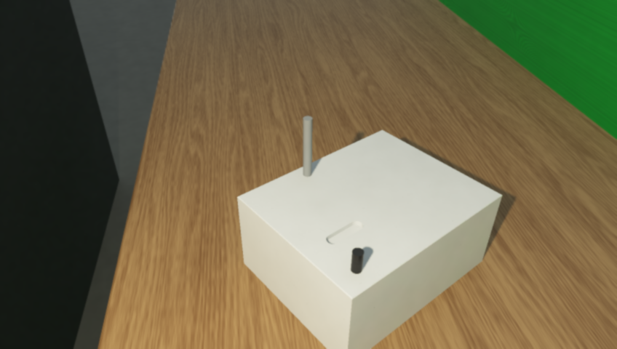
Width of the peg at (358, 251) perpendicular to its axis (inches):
0.3in
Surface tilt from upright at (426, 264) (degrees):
0 degrees
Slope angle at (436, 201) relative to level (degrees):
0 degrees
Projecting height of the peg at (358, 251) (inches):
0.6in
